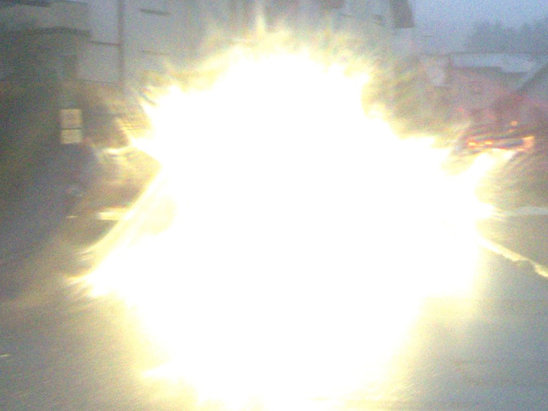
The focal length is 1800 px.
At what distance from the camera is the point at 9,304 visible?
16.8 m

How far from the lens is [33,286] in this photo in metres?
19.2

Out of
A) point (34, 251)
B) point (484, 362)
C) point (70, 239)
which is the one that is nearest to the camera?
point (484, 362)

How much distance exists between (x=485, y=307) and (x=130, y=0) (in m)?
46.9

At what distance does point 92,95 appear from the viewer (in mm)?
55306

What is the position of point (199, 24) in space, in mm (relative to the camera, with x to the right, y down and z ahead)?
(-2704, -6534, 65456)

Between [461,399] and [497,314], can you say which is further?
[497,314]

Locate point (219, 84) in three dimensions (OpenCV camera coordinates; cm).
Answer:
(-196, -435, 6506)

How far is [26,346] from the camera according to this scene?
533 inches

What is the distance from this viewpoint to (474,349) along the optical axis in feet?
44.7

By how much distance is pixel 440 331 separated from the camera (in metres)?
14.9

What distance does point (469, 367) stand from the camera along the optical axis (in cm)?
1266

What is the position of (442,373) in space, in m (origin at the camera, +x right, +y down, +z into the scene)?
(1.13, 1.12, 12.06)

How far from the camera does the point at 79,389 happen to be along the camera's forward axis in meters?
11.0

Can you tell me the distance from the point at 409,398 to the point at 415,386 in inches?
29.1

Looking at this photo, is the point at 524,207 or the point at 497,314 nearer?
the point at 497,314

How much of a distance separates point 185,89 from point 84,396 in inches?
2136

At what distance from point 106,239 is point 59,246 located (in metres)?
1.73

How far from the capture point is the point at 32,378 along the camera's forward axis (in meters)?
11.5

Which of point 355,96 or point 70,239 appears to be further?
point 355,96

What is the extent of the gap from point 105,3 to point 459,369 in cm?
5166

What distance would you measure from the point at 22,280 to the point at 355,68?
56.5m

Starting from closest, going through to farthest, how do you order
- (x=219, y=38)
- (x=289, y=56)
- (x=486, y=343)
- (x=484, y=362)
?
1. (x=484, y=362)
2. (x=486, y=343)
3. (x=219, y=38)
4. (x=289, y=56)
